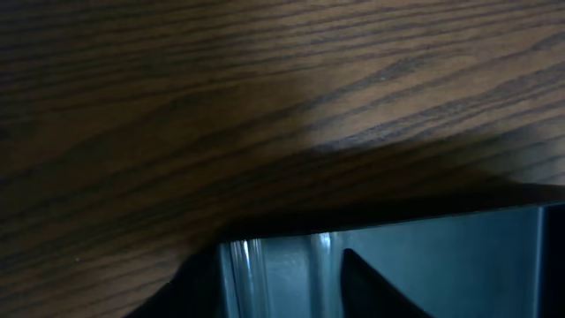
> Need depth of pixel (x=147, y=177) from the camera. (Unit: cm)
Looking through the camera, pixel (x=147, y=177) is about 13.2 centimetres away.
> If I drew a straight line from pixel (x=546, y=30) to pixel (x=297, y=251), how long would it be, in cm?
The straight-line distance between pixel (x=546, y=30) and pixel (x=297, y=251) is 16.2 centimetres.
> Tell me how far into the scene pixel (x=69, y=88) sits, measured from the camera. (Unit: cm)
The range from the camera to pixel (x=69, y=88) is 12.5 centimetres.
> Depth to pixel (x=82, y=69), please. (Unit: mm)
The depth of pixel (x=82, y=69) is 124 millimetres.
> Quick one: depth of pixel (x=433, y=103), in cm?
Measured from the camera, pixel (x=433, y=103) is 13.8 centimetres away.
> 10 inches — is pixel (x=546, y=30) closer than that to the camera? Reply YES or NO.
YES.
